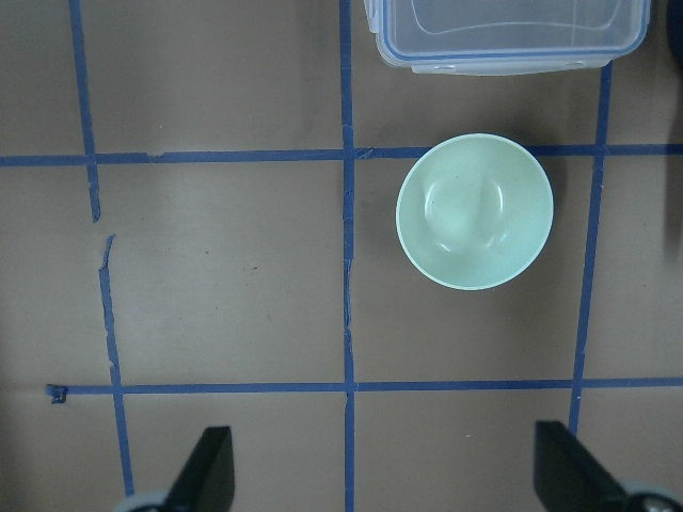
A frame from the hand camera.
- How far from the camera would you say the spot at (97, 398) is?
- ~0.520 metres.
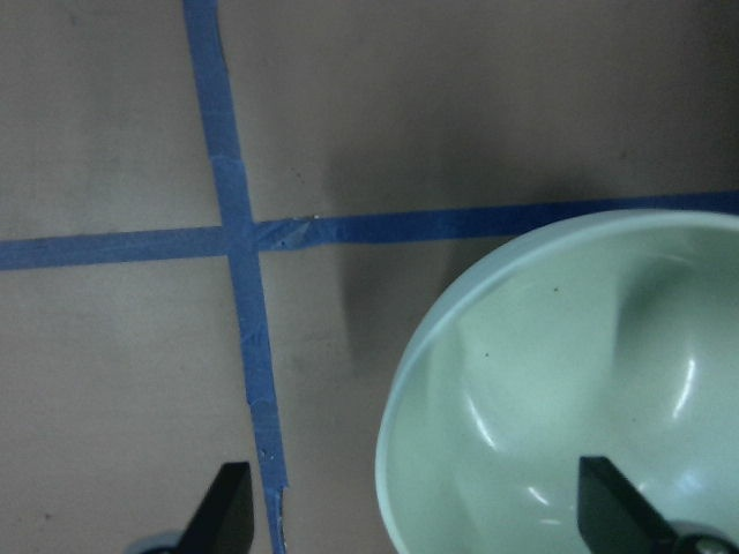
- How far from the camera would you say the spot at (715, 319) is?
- ~0.166 metres.
